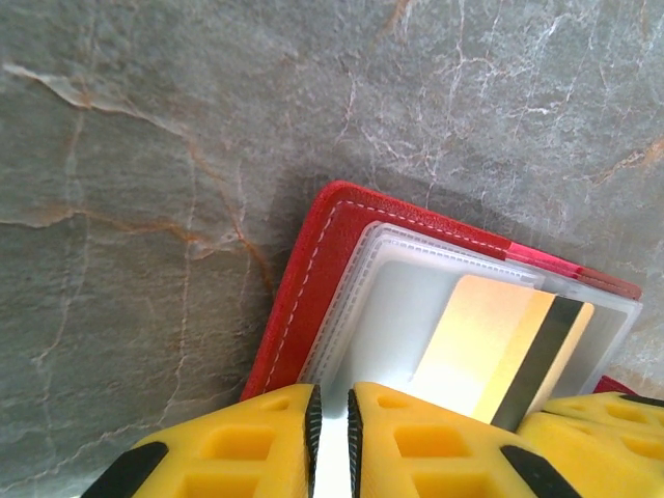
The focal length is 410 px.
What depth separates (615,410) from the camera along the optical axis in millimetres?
131

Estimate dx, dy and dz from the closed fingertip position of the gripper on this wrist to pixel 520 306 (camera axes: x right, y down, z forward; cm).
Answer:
(5.1, -1.9, 1.6)

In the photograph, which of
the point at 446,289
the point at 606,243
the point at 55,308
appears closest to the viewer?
the point at 55,308

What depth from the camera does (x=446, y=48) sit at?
8.6 centimetres

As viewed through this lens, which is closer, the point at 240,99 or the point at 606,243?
the point at 240,99

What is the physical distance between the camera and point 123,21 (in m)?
0.058

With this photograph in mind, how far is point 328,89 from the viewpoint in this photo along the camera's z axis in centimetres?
7.6

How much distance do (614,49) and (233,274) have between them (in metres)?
0.121

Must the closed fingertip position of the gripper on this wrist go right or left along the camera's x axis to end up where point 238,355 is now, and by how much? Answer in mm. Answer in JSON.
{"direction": "left", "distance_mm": 20}

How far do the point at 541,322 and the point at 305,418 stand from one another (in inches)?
2.98

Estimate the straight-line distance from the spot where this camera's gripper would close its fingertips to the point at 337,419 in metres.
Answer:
0.008

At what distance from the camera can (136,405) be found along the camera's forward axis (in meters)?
0.080

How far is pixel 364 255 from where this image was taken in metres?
0.084

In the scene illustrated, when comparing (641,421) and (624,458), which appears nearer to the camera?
(624,458)

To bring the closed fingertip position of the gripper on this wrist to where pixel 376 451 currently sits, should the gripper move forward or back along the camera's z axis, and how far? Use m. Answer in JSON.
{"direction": "back", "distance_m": 0.032}

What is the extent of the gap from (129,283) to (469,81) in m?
0.083

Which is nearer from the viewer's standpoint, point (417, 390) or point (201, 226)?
point (201, 226)

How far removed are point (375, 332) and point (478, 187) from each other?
4.7 cm

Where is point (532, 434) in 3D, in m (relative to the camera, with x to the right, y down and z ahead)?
(0.062, 0.055, 0.121)

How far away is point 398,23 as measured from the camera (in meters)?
0.079

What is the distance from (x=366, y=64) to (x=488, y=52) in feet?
0.109

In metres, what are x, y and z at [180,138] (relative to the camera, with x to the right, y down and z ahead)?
(-0.024, -0.018, 0.067)

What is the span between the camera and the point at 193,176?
0.230 feet

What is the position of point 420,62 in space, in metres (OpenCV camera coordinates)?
(0.019, -0.039, 0.084)

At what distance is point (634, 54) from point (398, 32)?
0.087m

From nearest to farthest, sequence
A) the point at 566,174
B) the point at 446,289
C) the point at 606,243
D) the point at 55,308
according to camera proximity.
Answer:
the point at 55,308
the point at 446,289
the point at 566,174
the point at 606,243

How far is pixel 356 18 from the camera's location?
0.243 ft
